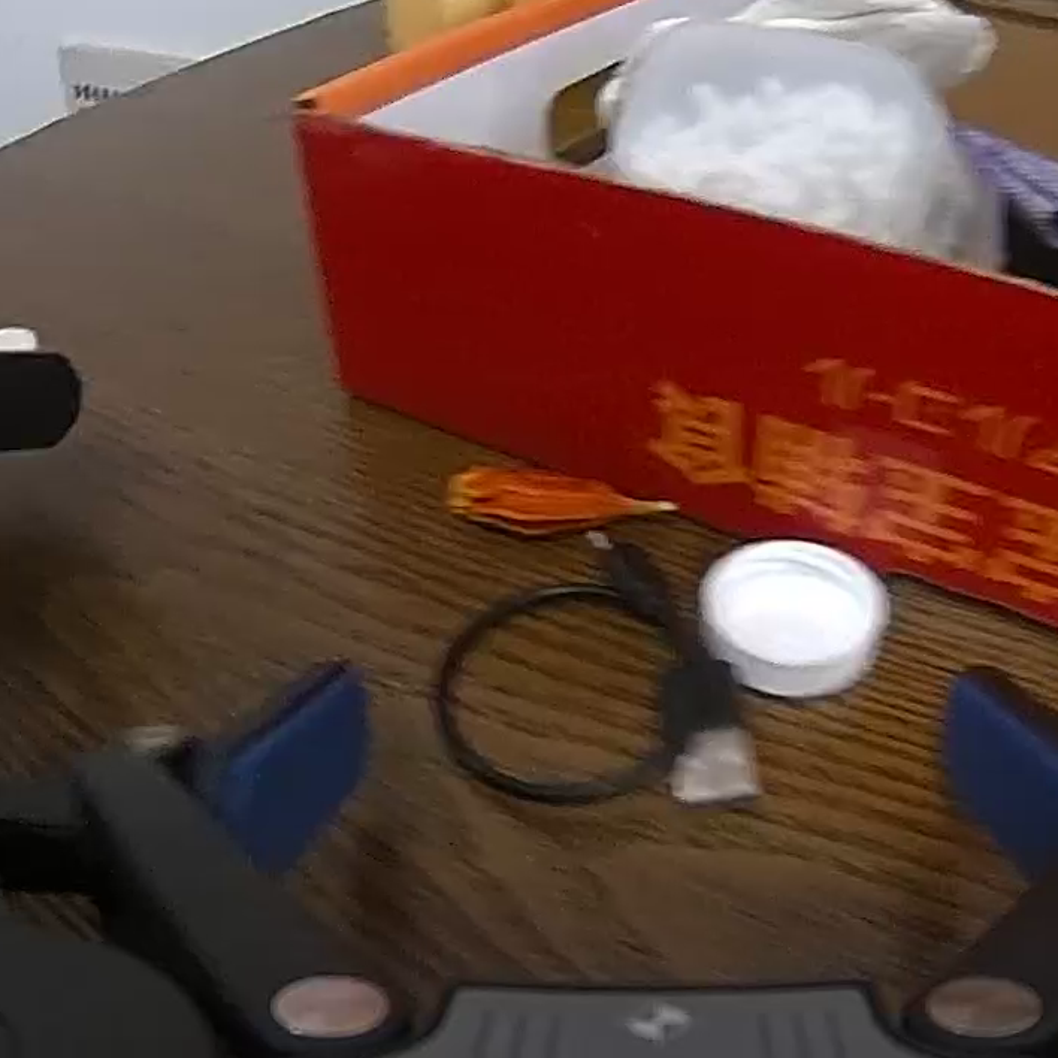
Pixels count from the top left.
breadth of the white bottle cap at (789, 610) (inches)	1.2
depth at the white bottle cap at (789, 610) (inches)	7.3
